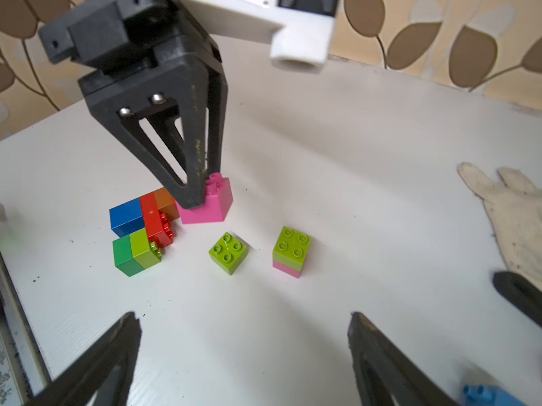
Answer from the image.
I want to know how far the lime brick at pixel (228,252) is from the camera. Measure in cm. About 25.9 cm.
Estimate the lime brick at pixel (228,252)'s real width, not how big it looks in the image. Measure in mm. Around 34 mm, I'd say.
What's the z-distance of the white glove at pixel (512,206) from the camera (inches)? 10.4 in.
